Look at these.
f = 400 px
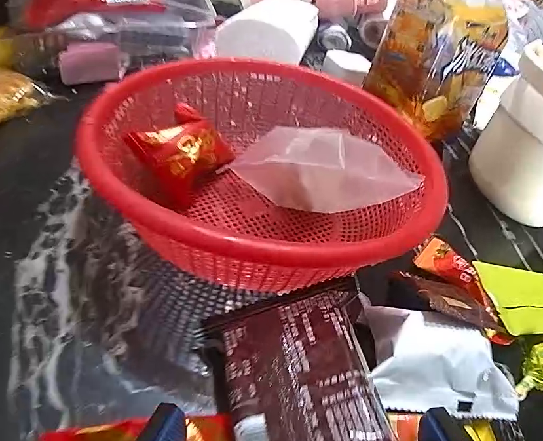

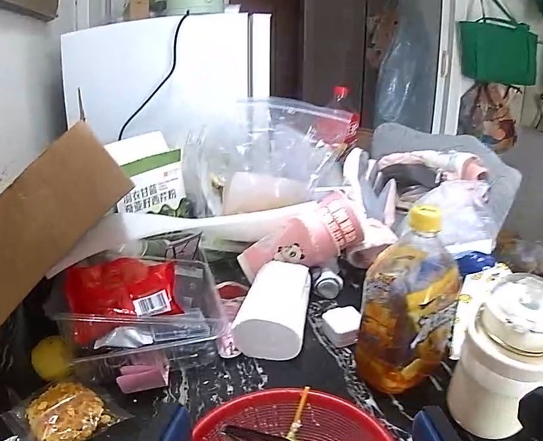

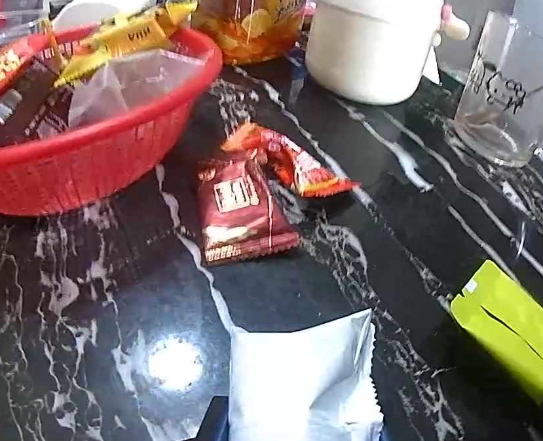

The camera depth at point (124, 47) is 20.5 cm.
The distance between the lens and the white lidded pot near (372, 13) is 24.6 cm.
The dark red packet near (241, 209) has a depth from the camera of 18.6 cm.
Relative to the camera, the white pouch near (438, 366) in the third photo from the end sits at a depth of 14.2 cm.
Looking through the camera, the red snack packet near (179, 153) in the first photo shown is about 20.7 cm away.
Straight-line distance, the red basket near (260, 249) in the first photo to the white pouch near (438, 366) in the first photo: 8.5 cm.
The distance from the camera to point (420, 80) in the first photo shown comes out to 29.2 cm.
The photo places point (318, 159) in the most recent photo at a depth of 24.3 cm.
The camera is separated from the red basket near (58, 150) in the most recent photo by 13.3 cm.
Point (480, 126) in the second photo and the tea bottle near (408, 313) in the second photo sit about 183.3 cm from each other.
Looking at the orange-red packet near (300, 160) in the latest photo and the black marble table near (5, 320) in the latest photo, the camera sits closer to the black marble table.
